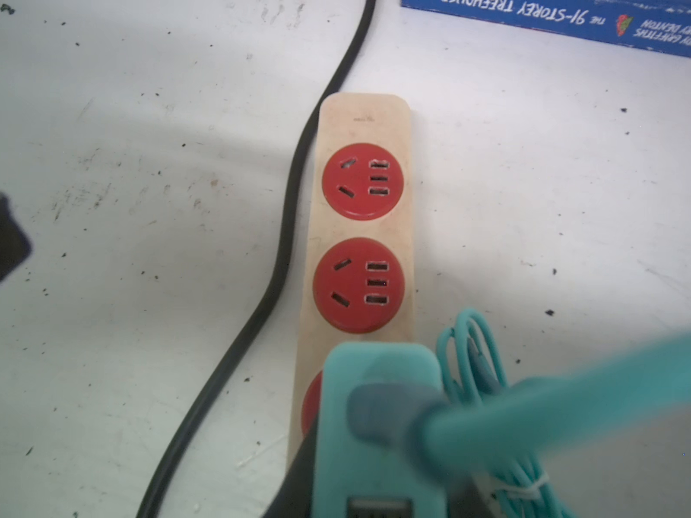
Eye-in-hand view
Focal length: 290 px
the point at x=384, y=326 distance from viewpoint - 11.5 centimeters.
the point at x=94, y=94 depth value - 20.9 centimeters.
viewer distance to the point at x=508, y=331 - 13.5 centimeters.
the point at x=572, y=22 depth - 17.7 centimeters.
